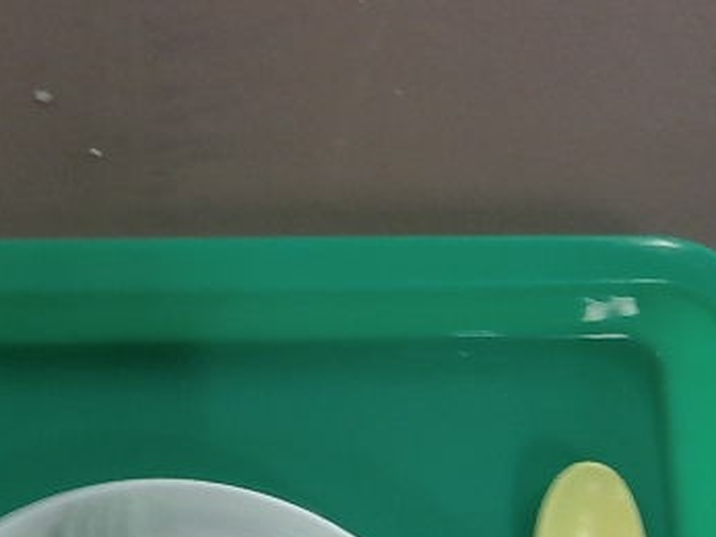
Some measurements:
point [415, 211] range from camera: 0.309 m
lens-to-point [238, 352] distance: 0.286 m
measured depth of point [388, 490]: 0.287 m
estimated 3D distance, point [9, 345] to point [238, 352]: 0.068 m
